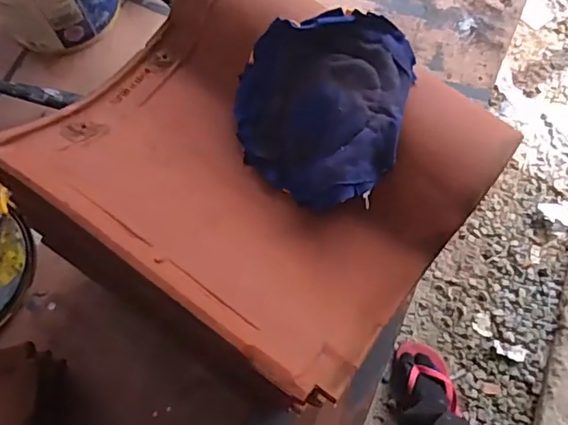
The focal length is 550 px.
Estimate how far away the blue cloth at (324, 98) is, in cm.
45.4
